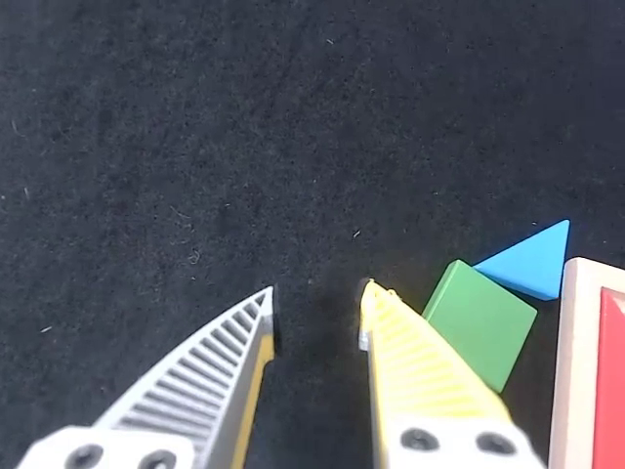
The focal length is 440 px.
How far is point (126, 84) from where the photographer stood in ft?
0.598

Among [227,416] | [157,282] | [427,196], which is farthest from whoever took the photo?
[427,196]

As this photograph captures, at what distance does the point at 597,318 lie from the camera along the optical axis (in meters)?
0.167

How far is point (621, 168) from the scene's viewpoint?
199mm

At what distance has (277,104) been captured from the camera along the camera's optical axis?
0.188m

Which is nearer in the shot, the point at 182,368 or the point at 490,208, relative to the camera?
the point at 182,368

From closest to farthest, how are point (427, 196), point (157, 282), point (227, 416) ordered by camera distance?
1. point (227, 416)
2. point (157, 282)
3. point (427, 196)

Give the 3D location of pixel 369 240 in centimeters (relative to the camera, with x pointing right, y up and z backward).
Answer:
(2.7, -0.5, -17.4)

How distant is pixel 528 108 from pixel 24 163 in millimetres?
212

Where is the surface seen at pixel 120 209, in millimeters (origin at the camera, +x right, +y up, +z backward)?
(-68, 7, -167)

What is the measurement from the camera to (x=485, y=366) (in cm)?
15.5

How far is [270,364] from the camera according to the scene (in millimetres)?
156

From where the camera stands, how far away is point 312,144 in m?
0.184

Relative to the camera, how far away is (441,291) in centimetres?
16.1

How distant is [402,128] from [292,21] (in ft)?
0.232

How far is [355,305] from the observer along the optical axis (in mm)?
166

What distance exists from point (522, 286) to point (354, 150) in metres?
0.085

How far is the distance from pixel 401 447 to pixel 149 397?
4.8 centimetres

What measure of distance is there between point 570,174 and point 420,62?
0.083 metres

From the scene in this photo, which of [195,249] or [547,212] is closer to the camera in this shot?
[195,249]

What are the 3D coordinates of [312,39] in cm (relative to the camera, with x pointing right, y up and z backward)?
(0.4, 8.5, -20.0)

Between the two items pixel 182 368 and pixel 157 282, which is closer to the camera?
pixel 182 368

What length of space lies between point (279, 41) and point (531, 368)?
6.64 inches
